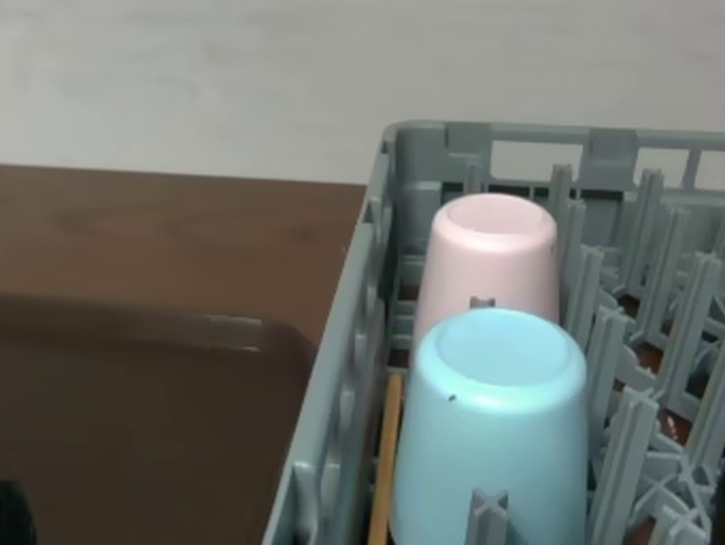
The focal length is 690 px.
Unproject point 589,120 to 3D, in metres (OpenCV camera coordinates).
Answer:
(0.187, -0.125, 0.569)

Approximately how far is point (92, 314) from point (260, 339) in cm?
11.0

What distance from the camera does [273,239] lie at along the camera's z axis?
0.539m

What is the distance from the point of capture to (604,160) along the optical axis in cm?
45.7

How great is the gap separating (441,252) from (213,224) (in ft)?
0.954

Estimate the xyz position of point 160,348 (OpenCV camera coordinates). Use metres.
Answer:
(-0.122, 0.046, 0.414)

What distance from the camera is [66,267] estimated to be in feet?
1.639

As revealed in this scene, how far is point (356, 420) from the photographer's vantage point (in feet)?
0.872

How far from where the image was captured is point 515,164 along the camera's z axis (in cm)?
47.2

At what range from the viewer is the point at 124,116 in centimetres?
62.9

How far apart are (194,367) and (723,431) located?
27.3cm

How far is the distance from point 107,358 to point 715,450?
322 millimetres

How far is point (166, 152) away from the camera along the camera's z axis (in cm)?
64.1

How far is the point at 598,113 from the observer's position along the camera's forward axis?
565mm

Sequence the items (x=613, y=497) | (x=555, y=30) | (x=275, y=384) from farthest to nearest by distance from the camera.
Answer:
1. (x=555, y=30)
2. (x=275, y=384)
3. (x=613, y=497)

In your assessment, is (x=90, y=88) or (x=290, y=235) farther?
(x=90, y=88)

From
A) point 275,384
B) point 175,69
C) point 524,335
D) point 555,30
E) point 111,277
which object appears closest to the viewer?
point 524,335

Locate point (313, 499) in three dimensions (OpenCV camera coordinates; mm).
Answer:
(-14, 64, 194)

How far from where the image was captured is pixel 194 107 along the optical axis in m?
0.615

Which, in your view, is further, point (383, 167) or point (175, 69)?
point (175, 69)

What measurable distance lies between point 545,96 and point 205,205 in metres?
0.297

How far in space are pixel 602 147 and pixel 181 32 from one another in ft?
1.174

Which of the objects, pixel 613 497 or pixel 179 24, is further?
pixel 179 24
